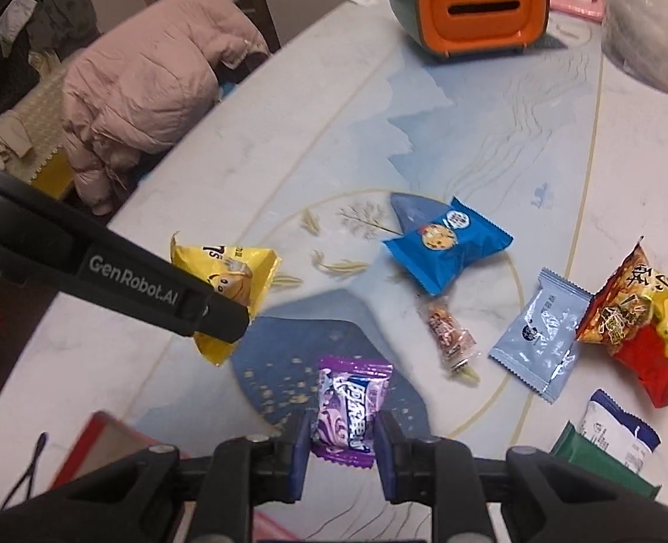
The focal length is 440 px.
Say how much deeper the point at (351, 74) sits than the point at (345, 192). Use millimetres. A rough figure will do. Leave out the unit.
126
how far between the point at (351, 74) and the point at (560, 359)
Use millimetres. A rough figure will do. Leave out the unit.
451
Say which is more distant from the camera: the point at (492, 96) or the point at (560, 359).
point at (492, 96)
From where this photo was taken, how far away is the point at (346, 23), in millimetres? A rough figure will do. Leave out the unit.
660
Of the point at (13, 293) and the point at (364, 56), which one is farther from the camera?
point at (13, 293)
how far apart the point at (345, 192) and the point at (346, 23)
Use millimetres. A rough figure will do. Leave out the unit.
416
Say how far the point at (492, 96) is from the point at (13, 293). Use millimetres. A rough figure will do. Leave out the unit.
1935
